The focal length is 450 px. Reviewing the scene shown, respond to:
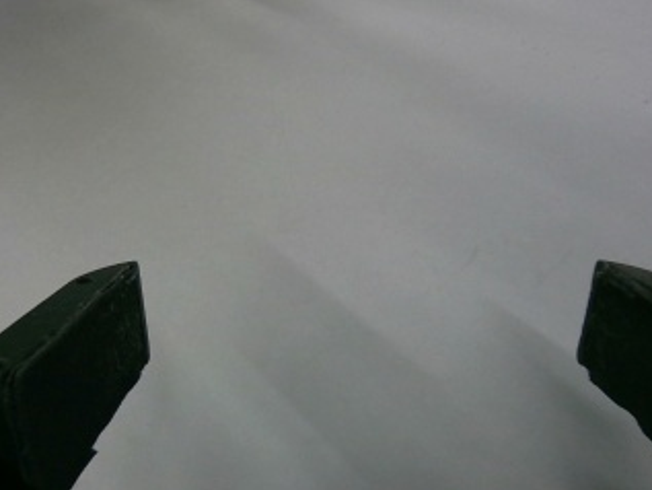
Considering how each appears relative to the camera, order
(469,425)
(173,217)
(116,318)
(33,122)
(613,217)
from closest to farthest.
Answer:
(116,318), (469,425), (613,217), (173,217), (33,122)

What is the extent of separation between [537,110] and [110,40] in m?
0.187

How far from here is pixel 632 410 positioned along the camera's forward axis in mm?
77

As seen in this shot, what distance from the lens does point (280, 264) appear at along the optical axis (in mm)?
136

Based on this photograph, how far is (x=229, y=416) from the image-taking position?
116 mm

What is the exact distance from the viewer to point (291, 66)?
17.8cm

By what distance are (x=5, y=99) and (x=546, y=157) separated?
0.727ft

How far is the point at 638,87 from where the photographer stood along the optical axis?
149 millimetres

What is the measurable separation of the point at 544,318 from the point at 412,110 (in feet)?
0.271

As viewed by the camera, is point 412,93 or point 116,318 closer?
point 116,318

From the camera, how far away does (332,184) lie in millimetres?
148

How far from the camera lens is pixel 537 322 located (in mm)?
117

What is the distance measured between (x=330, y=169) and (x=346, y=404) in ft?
0.248

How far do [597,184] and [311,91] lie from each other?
0.334 ft

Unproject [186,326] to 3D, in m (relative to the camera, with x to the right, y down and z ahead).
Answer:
(-0.041, 0.024, 0.130)

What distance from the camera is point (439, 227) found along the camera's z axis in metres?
0.134

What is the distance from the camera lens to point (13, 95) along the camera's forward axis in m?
0.195

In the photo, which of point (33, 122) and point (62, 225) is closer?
point (62, 225)

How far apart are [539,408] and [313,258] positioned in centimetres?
7.1

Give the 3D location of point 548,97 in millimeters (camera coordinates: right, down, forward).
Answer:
(76, -50, 152)

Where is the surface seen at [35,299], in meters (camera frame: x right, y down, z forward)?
(-0.094, 0.018, 0.142)

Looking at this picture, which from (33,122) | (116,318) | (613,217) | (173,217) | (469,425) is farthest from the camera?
(33,122)

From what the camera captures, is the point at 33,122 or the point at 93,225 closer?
the point at 93,225
